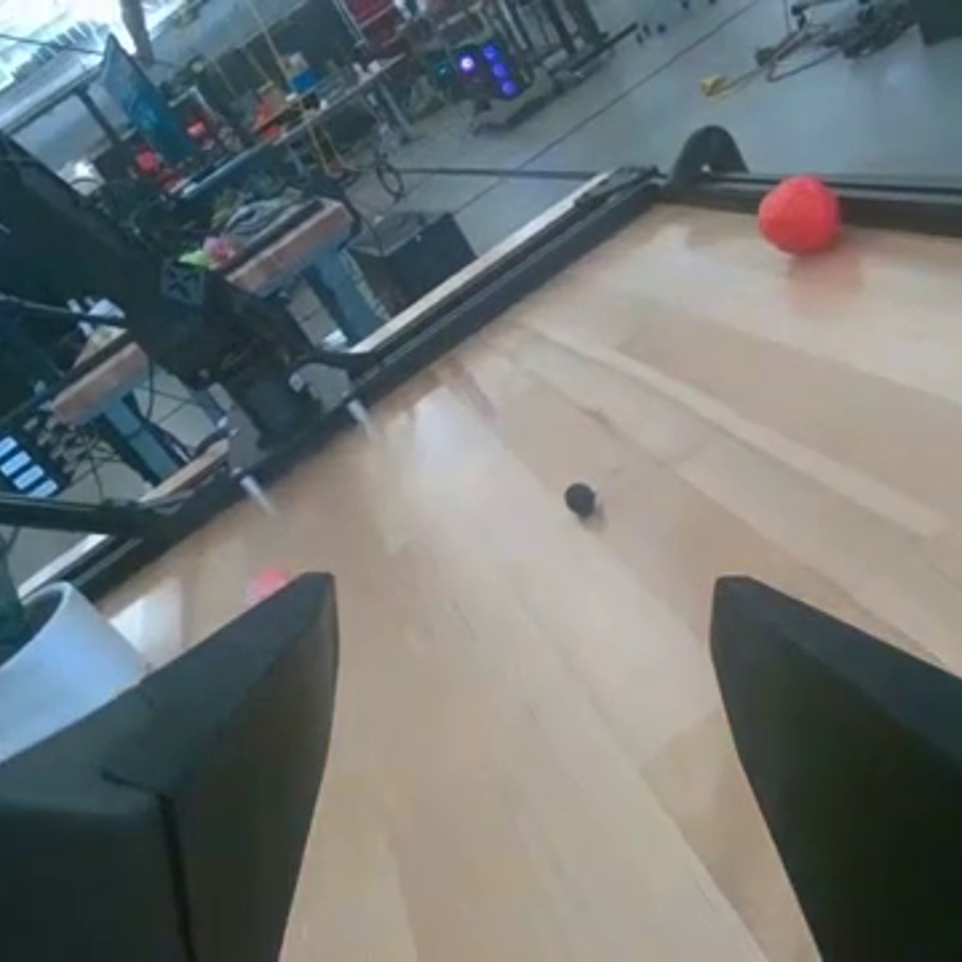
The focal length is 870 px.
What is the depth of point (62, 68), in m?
4.082
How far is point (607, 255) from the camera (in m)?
0.712
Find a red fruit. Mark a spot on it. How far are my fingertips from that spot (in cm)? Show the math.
Where the fingertips would meet: at (539, 623), depth ≈ 10.9 cm
Red fruit: at (800, 204), depth ≈ 49.5 cm
Ahead = object depth - fingertip depth = 49.5 - 10.9 = 38.6 cm
Right of the fingertips ≈ 18.8 cm
Down from the fingertips ≈ -17.5 cm
Total distance = √(ahead² + right² + down²) = √(38.6² + 18.8² + (-17.5)²) = 46.4 cm
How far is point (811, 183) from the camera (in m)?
0.503
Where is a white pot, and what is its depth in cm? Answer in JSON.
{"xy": [76, 666], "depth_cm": 51.0}
